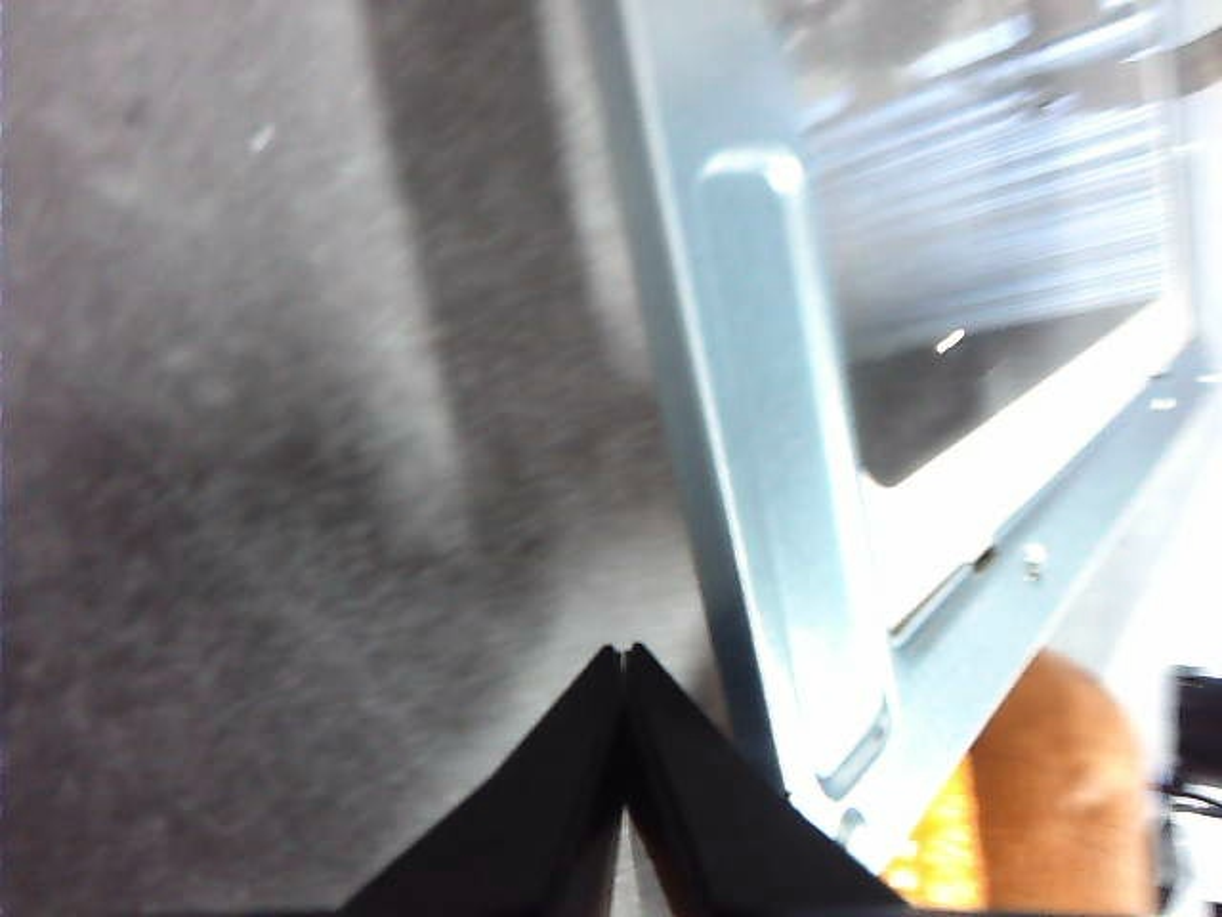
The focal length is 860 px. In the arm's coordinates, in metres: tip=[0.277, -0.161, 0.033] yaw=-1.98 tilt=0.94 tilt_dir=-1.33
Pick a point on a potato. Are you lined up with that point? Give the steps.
Potato: at (1062, 784)
Where the gripper would land if lowered straight down: (632, 667)
Gap right in the picture ≈ 0.128 m
Gap up in the picture ≈ -0.034 m
Picture right, in the arm's axes = (cos(yaw), sin(yaw)) = (cos(-1.98), sin(-1.98)) = (-0.398, -0.917)
Picture up, in the arm's axes = (-sin(yaw), cos(yaw)) = (0.917, -0.398)
Move = gap right × picture right + gap up × picture up = 0.128 × (-0.398, -0.917) + (-0.034) × (0.917, -0.398) = (-0.082, -0.104) m
New position = tip + move = (0.277, -0.161) + (-0.082, -0.104) = (0.195, -0.265) m
Length of the move = √((-0.082)² + (-0.104)²) = 0.132 m
Lined up (within 0.02 m)? 0.132 ≥ 0.02, so no
